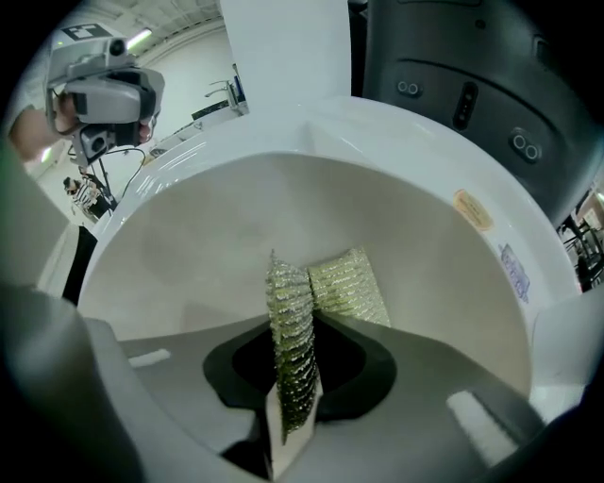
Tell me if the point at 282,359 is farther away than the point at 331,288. no
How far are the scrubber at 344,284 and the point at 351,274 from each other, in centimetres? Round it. 1 cm
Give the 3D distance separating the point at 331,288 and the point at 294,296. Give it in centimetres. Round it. 3 cm
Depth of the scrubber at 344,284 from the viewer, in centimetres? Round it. 11 cm
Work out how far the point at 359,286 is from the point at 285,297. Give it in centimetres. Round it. 6 cm
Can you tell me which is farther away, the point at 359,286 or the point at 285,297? the point at 359,286
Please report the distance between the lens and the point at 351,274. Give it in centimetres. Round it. 11 cm
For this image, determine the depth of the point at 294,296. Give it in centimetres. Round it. 9 cm
